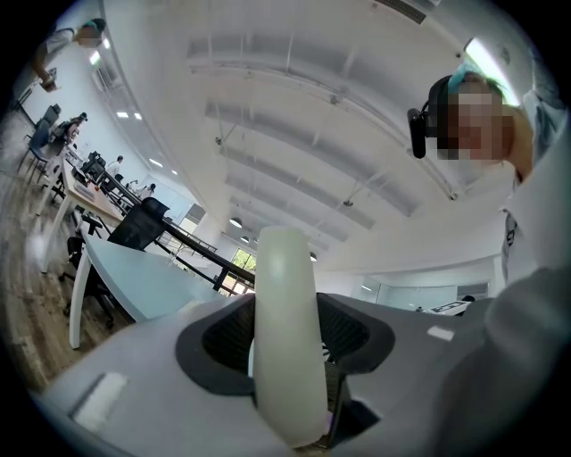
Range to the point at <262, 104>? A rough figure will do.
211 cm.

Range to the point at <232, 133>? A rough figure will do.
309 cm.

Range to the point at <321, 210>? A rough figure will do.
431 cm.

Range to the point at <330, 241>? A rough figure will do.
552 cm.

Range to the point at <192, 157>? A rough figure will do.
316 cm.

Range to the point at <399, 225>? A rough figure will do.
292 cm.

